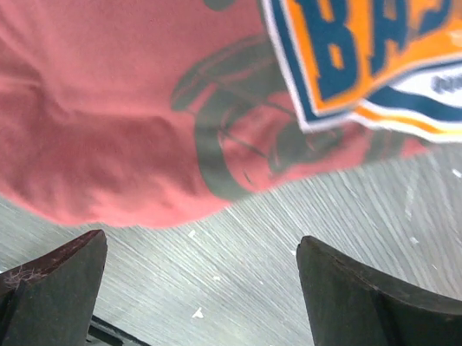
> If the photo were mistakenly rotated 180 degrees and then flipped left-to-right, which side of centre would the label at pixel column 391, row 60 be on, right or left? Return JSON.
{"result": "right"}
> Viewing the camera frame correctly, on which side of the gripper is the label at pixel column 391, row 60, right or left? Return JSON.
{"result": "right"}
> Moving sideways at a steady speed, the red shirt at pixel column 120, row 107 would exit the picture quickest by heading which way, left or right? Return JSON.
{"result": "left"}
